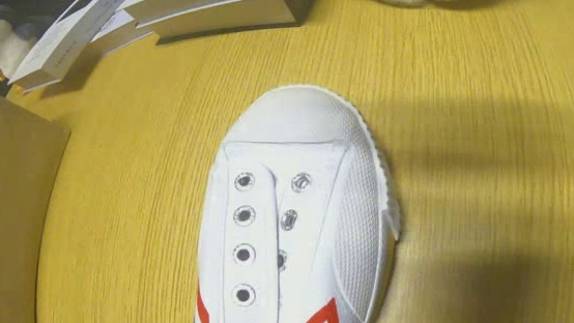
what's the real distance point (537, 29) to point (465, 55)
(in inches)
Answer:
Around 3.0 in, point to point.
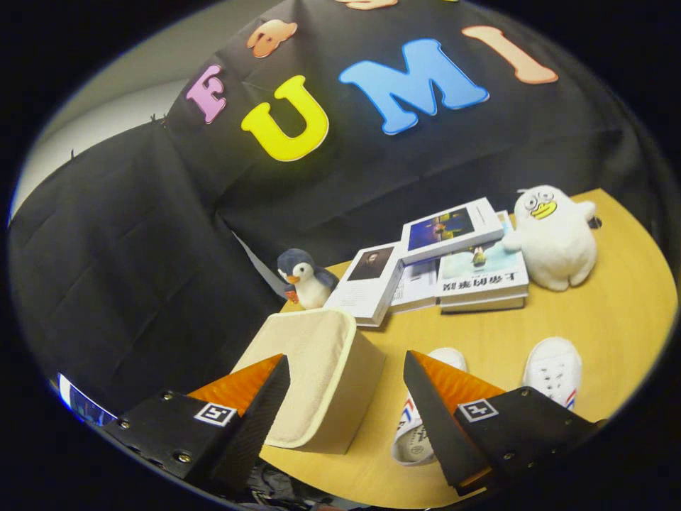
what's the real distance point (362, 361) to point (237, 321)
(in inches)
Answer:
Around 37.7 in, point to point.
